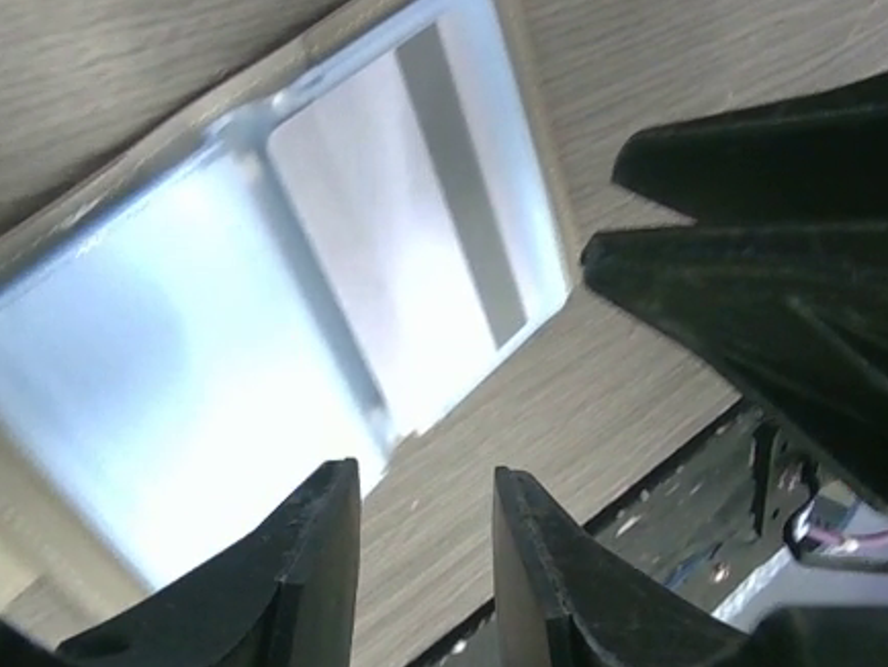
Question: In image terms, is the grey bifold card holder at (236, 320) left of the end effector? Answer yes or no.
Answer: yes

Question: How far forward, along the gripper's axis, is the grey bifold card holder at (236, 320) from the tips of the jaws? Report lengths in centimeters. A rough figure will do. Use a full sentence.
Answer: In the pointing direction, the distance still to close between the jaws and the grey bifold card holder at (236, 320) is 4 cm.

